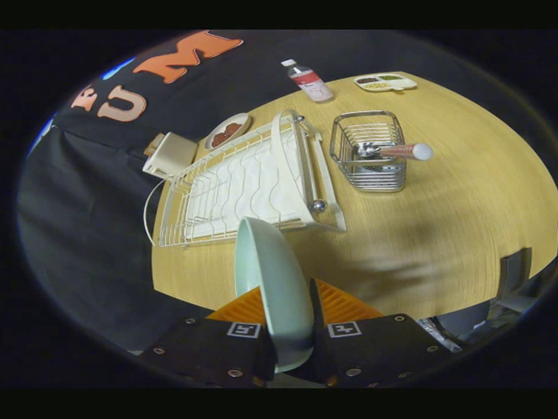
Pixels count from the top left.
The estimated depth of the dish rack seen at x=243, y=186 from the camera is 40.8 centimeters.
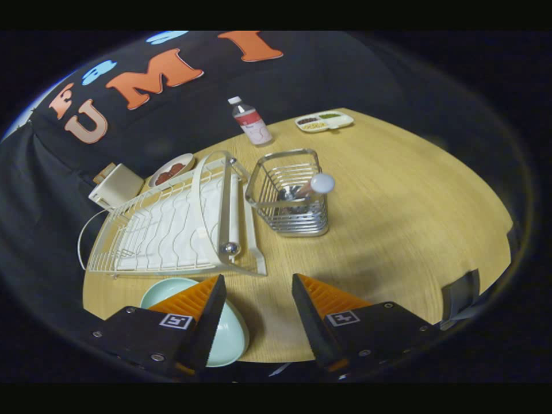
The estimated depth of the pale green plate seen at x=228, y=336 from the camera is 17.3 centimeters.
